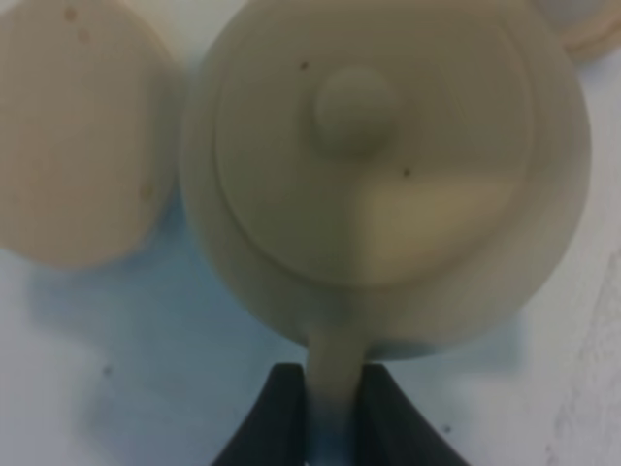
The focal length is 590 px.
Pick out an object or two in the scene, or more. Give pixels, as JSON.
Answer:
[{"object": "handle", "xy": [336, 387]}]

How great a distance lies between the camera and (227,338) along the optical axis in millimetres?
244

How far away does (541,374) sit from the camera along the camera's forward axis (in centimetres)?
20.7

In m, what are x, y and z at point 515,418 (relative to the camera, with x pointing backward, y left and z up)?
(-0.209, -0.072, -0.066)

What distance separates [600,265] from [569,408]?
50mm

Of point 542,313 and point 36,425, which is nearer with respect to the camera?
point 542,313

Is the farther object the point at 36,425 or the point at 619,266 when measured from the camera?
the point at 36,425

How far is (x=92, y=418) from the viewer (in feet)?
0.89

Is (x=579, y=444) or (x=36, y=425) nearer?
(x=579, y=444)

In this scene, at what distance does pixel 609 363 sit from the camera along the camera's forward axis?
0.20 m

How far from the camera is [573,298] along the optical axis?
7.93 inches

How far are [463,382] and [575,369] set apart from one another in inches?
1.49

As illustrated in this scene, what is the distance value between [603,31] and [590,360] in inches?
4.22

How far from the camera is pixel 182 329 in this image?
0.827 feet

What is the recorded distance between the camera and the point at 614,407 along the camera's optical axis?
0.652 feet

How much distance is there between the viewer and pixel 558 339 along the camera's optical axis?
0.20 m

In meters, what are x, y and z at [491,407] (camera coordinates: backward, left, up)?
(-0.212, -0.065, -0.063)

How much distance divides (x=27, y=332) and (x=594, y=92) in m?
0.26
